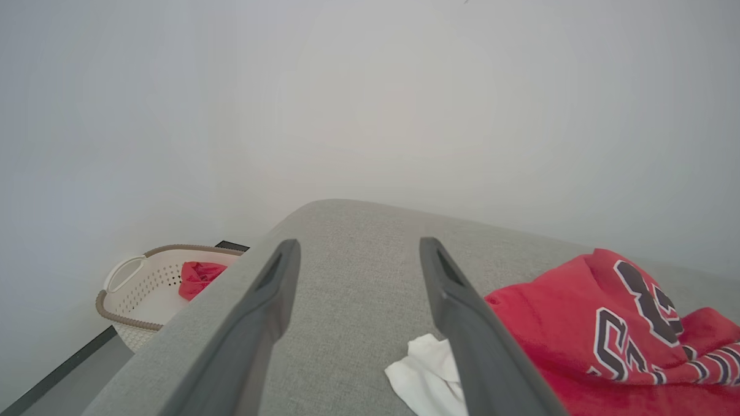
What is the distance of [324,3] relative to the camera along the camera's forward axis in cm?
52.9

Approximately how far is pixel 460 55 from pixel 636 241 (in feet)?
1.77

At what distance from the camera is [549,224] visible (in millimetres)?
650

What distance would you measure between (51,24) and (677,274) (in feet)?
3.06

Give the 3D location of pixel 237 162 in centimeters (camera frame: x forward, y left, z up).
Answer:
(75.7, 33.9, 11.6)

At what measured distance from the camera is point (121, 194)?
577mm

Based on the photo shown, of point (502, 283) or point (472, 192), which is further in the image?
point (472, 192)

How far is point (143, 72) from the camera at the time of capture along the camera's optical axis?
552mm

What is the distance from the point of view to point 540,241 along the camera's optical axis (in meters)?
0.42

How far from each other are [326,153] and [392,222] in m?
0.29

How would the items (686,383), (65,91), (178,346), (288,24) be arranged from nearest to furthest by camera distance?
(686,383), (178,346), (65,91), (288,24)

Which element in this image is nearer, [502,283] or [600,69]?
[502,283]

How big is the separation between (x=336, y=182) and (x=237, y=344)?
659 mm

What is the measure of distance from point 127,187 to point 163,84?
0.23 m

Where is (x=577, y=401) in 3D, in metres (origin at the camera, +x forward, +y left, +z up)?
(0.220, -0.153, -0.143)

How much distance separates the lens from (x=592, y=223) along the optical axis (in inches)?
24.78

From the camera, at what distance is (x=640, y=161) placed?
0.55 metres

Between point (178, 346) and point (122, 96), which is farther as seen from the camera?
point (122, 96)

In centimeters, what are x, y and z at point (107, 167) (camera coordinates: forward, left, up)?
(53.3, 49.2, 7.5)

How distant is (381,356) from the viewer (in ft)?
0.87

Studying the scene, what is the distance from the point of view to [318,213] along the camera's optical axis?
0.49 metres

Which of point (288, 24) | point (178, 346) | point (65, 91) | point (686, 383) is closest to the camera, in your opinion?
point (686, 383)

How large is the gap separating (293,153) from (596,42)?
2.031 ft
